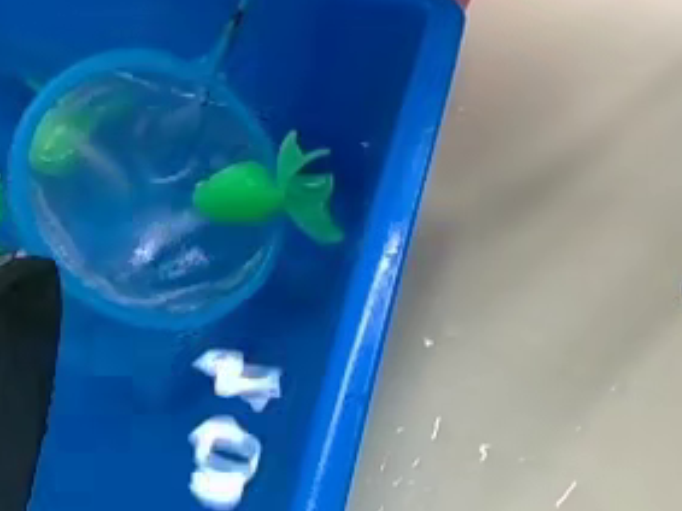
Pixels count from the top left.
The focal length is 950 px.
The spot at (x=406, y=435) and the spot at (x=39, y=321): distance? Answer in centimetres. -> 19.1 centimeters
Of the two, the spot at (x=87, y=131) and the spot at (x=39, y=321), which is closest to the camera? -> the spot at (x=39, y=321)
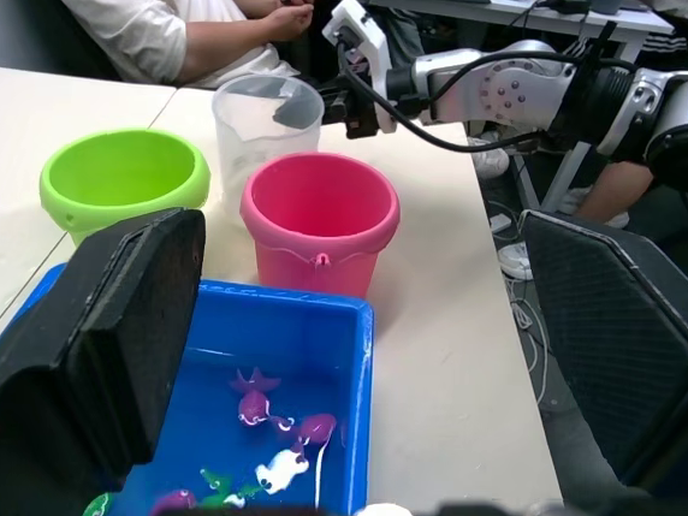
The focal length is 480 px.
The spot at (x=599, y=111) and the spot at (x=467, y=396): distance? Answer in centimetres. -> 24.2 centimeters
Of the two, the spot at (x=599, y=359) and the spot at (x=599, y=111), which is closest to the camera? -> the spot at (x=599, y=359)
